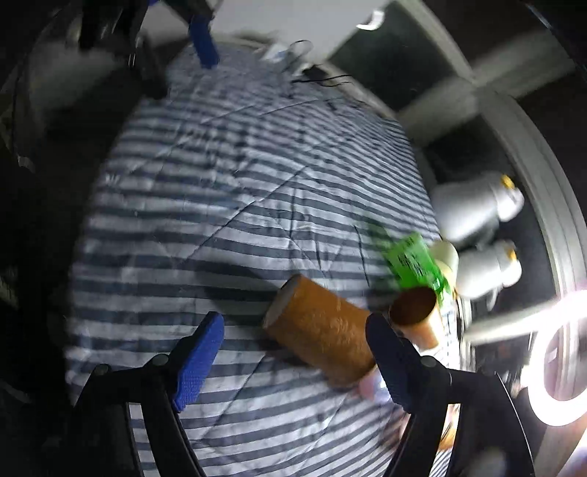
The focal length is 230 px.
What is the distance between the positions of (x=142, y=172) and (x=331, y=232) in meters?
0.22

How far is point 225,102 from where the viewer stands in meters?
0.25

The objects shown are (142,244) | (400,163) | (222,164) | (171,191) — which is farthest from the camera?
(400,163)

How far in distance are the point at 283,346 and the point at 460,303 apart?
0.58 meters

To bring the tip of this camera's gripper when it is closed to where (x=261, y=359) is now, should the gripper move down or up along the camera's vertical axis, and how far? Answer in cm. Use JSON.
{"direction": "down", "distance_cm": 5.3}

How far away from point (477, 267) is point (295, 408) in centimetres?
53.3

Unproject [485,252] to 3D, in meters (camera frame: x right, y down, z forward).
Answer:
(0.486, -0.004, 0.423)

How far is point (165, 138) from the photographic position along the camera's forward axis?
191 millimetres

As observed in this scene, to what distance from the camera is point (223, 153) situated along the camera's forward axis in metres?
0.22

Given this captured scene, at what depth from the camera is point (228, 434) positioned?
137mm

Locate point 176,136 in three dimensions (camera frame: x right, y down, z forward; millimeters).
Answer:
(-129, -129, 199)

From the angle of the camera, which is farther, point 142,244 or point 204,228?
point 204,228

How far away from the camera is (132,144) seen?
0.17 meters

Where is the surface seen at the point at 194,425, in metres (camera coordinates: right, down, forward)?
(-0.079, 0.135, 0.127)

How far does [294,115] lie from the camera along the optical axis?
318 mm

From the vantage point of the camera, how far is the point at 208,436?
12.9 centimetres

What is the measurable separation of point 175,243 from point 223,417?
149 millimetres

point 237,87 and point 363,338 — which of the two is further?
point 237,87

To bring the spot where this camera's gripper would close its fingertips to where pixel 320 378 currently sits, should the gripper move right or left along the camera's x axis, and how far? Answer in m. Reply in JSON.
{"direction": "right", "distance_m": 0.025}

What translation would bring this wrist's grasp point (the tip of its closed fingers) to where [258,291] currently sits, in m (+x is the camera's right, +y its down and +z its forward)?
(-0.033, -0.003, 0.068)

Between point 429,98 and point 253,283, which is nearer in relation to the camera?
point 253,283

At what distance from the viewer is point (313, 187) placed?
0.28 m

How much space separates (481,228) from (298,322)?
567 millimetres

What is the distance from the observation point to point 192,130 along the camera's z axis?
21.0 cm

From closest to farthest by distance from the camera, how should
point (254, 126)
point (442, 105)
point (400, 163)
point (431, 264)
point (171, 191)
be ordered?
point (171, 191)
point (254, 126)
point (431, 264)
point (400, 163)
point (442, 105)

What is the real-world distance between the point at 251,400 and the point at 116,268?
0.15 metres

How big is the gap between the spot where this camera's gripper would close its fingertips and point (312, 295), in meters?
0.04
